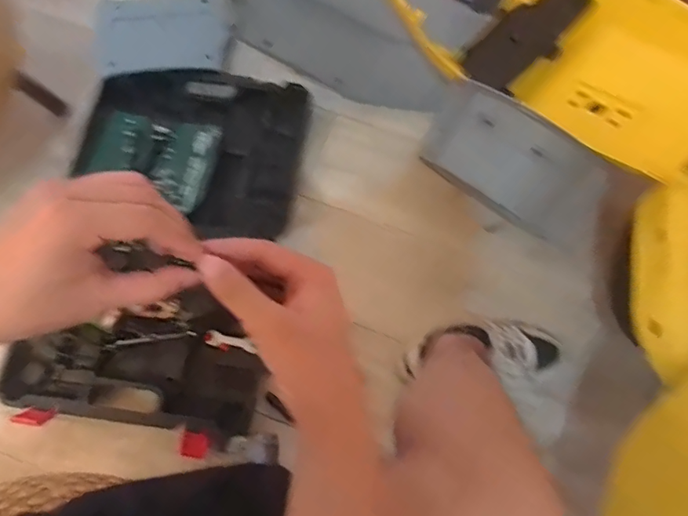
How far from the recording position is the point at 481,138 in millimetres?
757

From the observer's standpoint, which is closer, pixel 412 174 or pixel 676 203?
pixel 676 203

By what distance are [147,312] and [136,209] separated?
60.2 centimetres

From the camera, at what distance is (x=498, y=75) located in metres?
0.910

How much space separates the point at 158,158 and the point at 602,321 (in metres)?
0.850

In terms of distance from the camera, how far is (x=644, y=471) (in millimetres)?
564

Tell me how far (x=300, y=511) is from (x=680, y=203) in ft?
2.207

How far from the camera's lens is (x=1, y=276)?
0.813ft

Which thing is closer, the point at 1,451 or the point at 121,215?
the point at 121,215

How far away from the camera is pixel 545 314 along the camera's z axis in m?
0.911

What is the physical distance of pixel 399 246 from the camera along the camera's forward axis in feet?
3.076

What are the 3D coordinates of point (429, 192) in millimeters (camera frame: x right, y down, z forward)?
(162, -124, 921)

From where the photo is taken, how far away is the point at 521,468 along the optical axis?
0.348 m

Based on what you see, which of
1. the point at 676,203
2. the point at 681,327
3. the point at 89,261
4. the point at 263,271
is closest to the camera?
the point at 89,261

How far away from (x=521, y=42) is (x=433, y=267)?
446mm

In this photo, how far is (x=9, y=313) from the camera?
0.260 m

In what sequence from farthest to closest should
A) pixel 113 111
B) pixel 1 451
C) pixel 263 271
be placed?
pixel 113 111
pixel 1 451
pixel 263 271

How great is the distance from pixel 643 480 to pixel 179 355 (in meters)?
0.676

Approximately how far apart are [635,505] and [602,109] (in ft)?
1.991

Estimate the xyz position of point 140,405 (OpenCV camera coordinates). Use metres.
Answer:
(-0.323, 0.234, 0.771)

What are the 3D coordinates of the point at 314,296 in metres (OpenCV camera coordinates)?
(-0.020, 0.025, 0.320)

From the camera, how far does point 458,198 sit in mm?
929

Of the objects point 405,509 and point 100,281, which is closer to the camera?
point 100,281
